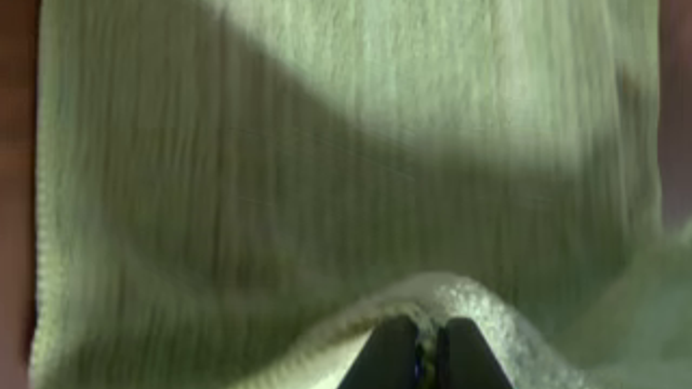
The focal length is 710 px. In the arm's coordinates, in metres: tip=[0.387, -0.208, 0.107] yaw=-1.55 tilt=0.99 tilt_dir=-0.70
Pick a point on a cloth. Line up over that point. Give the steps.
Cloth: at (344, 104)
Spot straight below the gripper: (89, 309)
Error right in the picture ≈ 0.077 m
Error up in the picture ≈ 0.064 m
Picture right, in the arm's axes = (cos(yaw), sin(yaw)) = (cos(-1.55), sin(-1.55)) = (0.021, -1.000)
Picture up, in the arm's axes = (-sin(yaw), cos(yaw)) = (1.000, 0.021)
Move = error right × picture right + error up × picture up = 0.077 × (0.021, -1.000) + 0.064 × (1.000, 0.021) = (0.066, -0.076) m
Target = tip + move = (0.387, -0.208) + (0.066, -0.076) = (0.453, -0.284) m
Distance to move = √(0.066² + (-0.076)²) = 0.101 m
Lined up before the move (within 0.02 m)? 0.101 ≥ 0.02, so no
